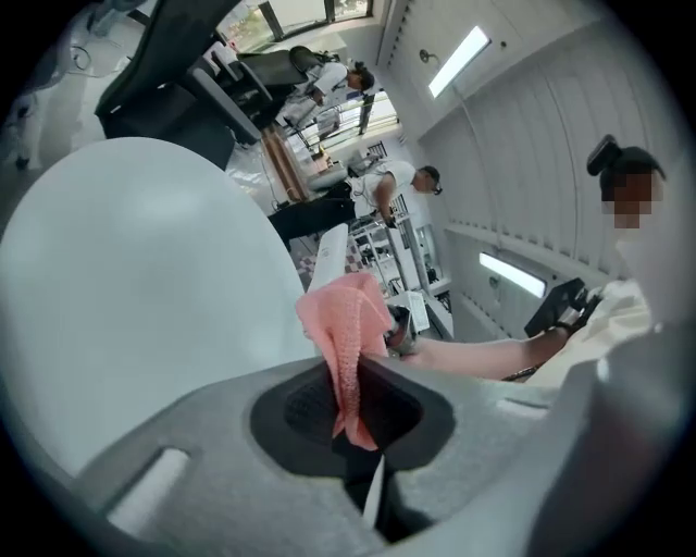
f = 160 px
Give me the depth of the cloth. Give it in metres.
0.093m

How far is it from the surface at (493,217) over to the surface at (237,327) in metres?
3.191m

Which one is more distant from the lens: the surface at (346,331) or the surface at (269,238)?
the surface at (269,238)

